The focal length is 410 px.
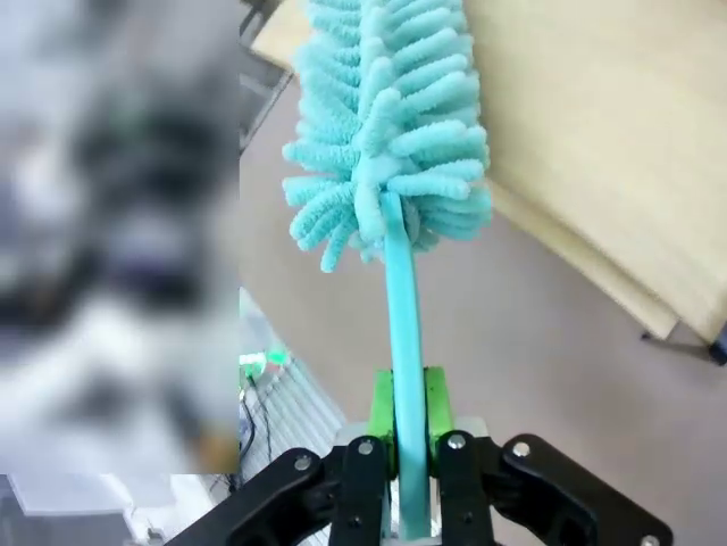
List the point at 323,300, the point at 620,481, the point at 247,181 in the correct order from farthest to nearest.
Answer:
the point at 247,181
the point at 323,300
the point at 620,481

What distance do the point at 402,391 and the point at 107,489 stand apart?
0.918m

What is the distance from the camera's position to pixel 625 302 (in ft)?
0.911

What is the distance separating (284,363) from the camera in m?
0.876

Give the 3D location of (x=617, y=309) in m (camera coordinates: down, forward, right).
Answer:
(0.030, 0.408, 0.299)

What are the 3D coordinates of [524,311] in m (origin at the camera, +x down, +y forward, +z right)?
(0.033, 0.474, 0.205)

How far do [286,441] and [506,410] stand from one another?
55.3 cm

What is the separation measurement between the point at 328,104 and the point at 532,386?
1.384 feet

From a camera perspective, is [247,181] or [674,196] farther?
[247,181]

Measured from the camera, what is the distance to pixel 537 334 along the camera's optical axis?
46.1 centimetres

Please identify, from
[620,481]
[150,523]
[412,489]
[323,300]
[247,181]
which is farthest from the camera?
[150,523]

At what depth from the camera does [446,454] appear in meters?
0.099

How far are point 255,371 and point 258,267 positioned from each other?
0.254m

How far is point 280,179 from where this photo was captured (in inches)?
29.43

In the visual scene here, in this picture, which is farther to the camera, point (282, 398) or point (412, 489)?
point (282, 398)

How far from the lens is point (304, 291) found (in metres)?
0.683

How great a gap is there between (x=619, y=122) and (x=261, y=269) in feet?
2.213

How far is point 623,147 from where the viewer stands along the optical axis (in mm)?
143

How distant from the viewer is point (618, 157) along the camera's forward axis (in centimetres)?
14.5

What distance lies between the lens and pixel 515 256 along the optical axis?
19.17 inches

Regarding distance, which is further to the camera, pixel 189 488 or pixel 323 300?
pixel 189 488

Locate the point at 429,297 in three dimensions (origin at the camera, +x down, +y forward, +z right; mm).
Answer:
(18, 552, 101)

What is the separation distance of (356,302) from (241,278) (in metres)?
0.281
